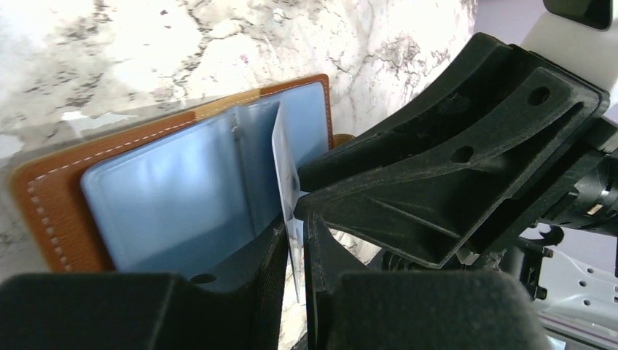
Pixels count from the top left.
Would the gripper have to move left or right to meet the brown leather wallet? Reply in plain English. Hmm, left.
